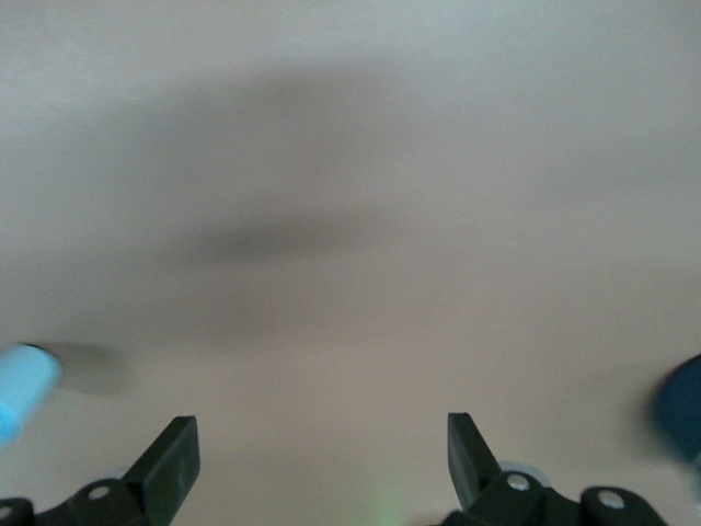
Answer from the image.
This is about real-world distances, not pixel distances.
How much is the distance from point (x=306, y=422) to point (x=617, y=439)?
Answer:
Estimated: 383 millimeters.
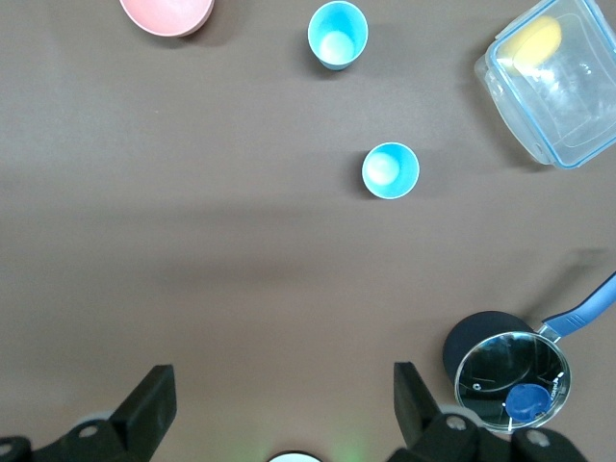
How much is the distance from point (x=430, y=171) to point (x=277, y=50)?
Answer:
Estimated: 299 millimeters.
